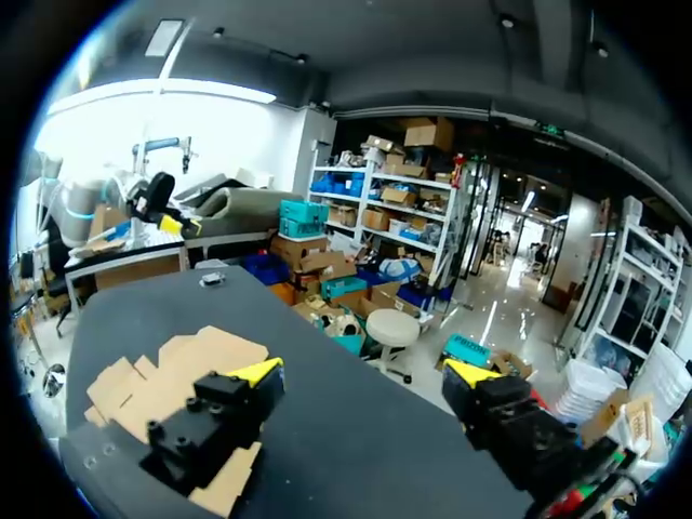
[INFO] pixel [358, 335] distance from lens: 1.43 meters
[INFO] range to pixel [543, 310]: 3.22 meters
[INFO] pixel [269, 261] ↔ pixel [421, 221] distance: 1.71 meters
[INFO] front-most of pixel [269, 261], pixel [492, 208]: pixel [269, 261]
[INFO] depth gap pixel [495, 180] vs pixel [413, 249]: 1.15 meters
